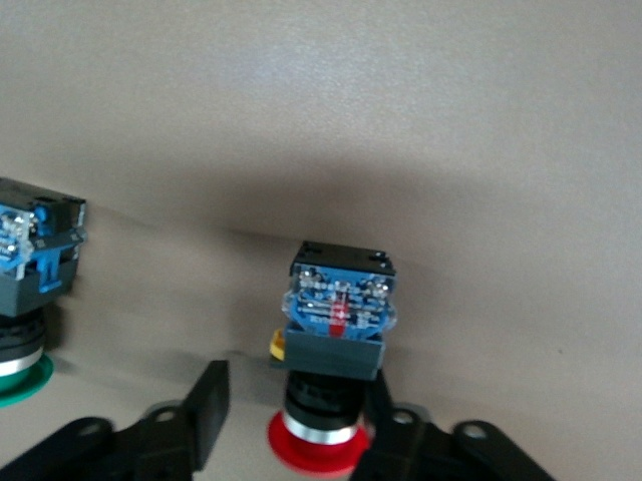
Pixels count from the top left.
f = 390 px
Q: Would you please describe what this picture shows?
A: Two push-button switches, one with a red cap and one with a green cap, lie on a plain pale surface, with black gripper fingers reaching in from the bottom edge.
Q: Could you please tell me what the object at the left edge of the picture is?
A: A green push-button switch
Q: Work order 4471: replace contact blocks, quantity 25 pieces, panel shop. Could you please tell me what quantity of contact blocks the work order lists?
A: The work order lists 25 pieces.
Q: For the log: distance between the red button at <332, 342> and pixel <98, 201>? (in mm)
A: I'd say 103 mm.
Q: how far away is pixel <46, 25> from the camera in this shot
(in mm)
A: 131 mm from the camera.
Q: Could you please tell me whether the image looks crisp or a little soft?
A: A little soft and grainy
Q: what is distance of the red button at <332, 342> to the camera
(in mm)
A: The red button at <332, 342> sits about 125 mm away.
